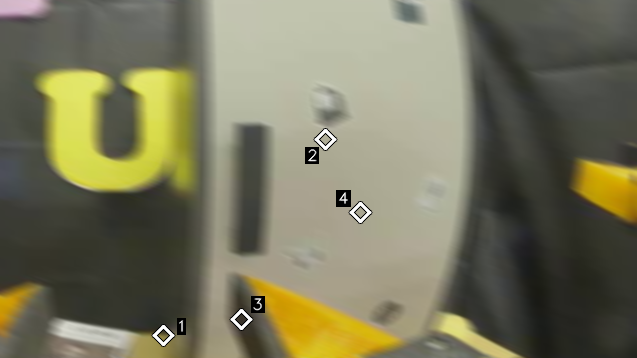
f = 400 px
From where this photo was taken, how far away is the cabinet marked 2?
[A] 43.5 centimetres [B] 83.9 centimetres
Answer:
[A]
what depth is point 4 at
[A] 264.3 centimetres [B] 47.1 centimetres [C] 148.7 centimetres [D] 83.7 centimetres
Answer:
[B]
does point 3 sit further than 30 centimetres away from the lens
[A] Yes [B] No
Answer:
[B]
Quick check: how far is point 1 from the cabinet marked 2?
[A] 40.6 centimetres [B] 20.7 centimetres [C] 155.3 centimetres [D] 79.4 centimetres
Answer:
[D]
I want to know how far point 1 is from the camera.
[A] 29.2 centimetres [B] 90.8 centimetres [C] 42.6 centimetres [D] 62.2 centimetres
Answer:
[B]
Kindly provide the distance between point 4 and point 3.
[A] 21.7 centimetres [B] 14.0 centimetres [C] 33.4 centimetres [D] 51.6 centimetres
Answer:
[C]
